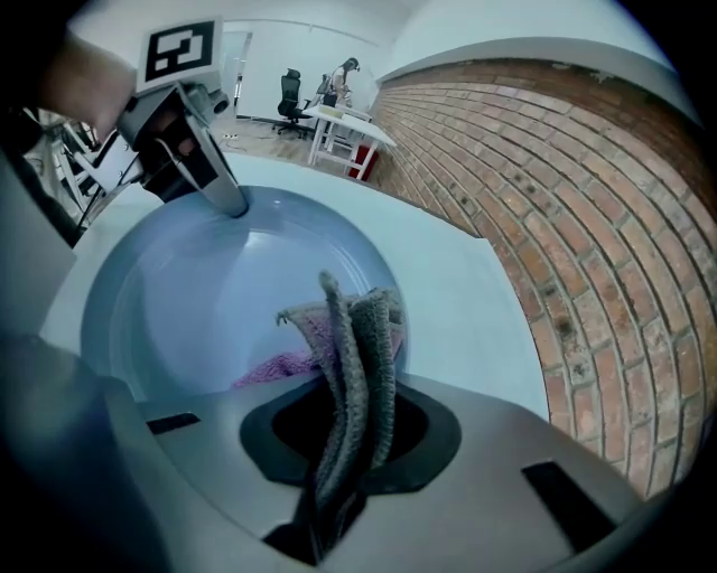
depth reading for pixel column 407, row 245 (meters): 0.25
deeper object, pixel column 292, row 279 vs pixel column 374, row 165: pixel column 374, row 165
estimated depth of pixel column 287, row 152 (meters): 1.91
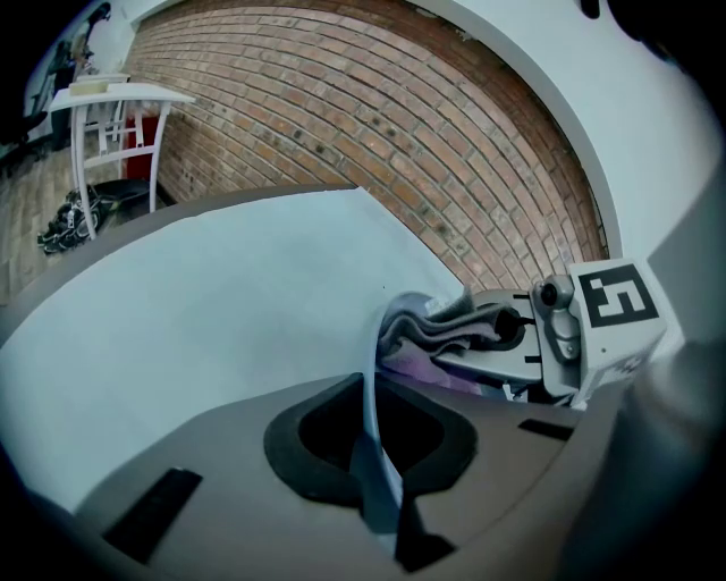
depth reading for pixel column 396, row 187 (meters): 0.51
deeper object, pixel column 475, row 352 vs pixel column 242, row 371: pixel column 475, row 352
estimated depth of pixel column 303, row 263 (meters): 0.16
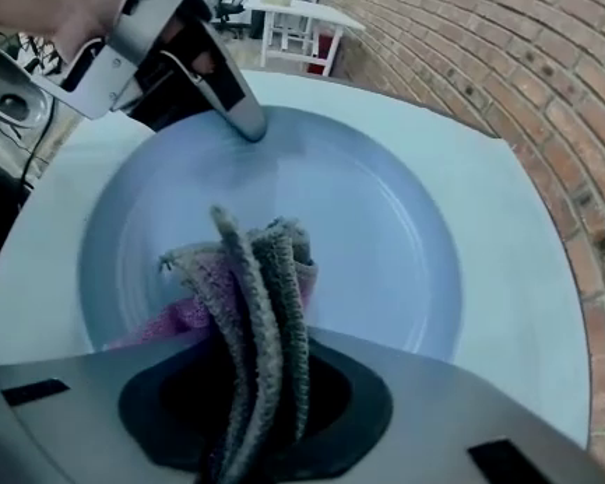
depth reading for pixel column 123, row 95 (meters): 0.08
deeper object, pixel column 78, row 130 vs pixel column 231, row 80: pixel column 78, row 130
estimated depth of pixel column 282, row 93 (meters): 0.24
